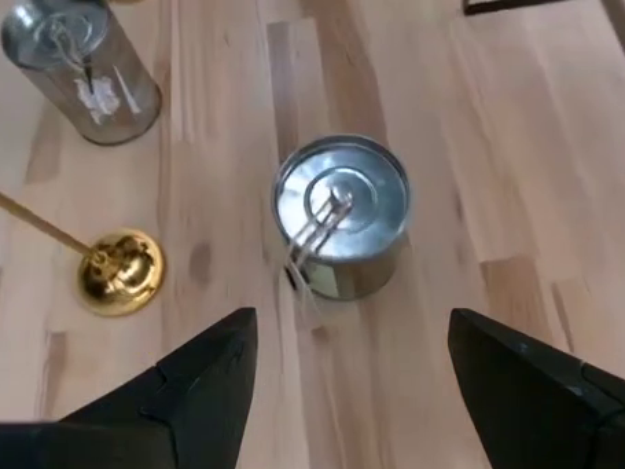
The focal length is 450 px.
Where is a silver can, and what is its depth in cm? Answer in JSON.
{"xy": [67, 46], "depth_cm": 29.4}
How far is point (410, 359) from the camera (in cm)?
29.5
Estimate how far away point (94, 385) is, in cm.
30.5
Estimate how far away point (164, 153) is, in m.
0.36
